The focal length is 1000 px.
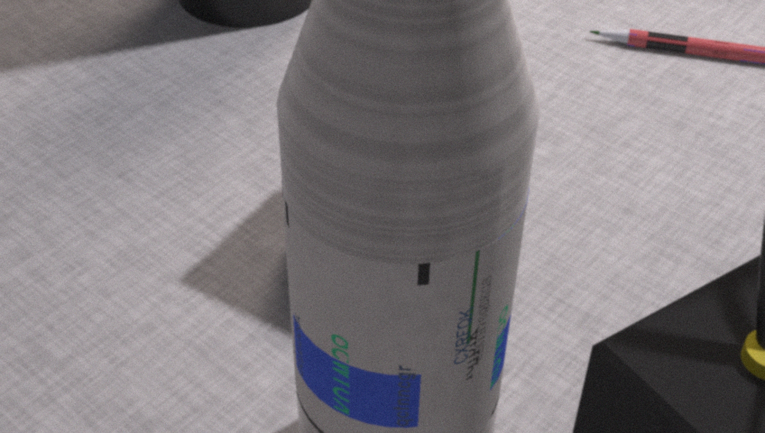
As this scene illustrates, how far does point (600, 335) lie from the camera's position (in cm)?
36.1

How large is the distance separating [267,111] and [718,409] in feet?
0.854

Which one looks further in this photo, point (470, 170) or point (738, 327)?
point (738, 327)

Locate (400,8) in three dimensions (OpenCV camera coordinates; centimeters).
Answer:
(0.4, -4.0, 19.4)

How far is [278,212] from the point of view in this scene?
1.339 feet

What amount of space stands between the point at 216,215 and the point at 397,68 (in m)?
0.222

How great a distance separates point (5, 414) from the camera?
0.331 metres

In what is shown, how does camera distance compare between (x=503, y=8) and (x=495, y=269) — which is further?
(x=495, y=269)

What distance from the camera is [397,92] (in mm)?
200

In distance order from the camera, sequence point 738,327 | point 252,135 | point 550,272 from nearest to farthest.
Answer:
point 738,327, point 550,272, point 252,135

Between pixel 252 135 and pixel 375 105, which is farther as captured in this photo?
pixel 252 135

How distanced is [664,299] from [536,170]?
0.280 ft

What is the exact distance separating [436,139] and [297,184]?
0.037 meters

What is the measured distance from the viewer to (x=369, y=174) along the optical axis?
0.207 metres

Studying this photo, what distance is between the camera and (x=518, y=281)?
14.97 inches

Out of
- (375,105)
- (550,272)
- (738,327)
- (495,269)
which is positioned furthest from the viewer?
(550,272)

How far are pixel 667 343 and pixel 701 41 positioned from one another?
0.844ft

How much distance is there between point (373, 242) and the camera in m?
0.219

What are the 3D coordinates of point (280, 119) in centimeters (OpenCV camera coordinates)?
(-2.3, -2.2, 22.3)

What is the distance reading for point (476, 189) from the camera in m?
0.213

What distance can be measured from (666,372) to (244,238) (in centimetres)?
18.2

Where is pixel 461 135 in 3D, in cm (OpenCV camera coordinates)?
(1.6, -1.6, 20.5)

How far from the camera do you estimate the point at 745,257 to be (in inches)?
15.43
